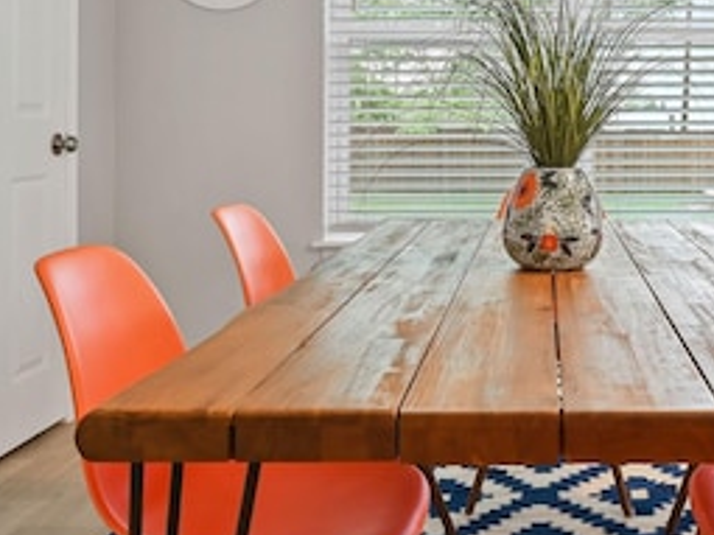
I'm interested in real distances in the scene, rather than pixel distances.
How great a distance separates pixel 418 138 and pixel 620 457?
320cm

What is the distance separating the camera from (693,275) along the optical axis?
1.95 meters

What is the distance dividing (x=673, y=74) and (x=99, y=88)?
2118 millimetres

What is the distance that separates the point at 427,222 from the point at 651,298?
1.27m

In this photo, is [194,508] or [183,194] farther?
[183,194]

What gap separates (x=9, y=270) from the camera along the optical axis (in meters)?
3.62

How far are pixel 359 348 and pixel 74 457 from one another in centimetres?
244

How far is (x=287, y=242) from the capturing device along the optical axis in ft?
14.1

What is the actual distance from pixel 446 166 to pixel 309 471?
2.41 m

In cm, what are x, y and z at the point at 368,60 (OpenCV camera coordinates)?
(4, -79, 419)

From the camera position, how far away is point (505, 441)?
109 cm

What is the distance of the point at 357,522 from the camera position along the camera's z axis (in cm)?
171

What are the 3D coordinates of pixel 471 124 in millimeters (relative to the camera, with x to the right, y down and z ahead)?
(432, -539, 4147)

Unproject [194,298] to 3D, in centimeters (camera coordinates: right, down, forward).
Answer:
(-59, 10, 437)

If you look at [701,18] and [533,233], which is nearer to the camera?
[533,233]

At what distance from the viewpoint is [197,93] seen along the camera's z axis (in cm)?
428

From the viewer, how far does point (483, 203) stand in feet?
13.8

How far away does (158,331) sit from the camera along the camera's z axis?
1.93m

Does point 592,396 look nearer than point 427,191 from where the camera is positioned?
Yes

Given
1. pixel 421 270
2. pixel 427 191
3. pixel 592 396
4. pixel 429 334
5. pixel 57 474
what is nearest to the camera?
pixel 592 396

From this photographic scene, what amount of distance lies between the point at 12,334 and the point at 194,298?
2.72ft

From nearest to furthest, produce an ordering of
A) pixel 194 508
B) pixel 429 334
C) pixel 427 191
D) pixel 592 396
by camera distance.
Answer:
pixel 592 396 < pixel 429 334 < pixel 194 508 < pixel 427 191

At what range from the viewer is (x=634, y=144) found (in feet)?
13.3
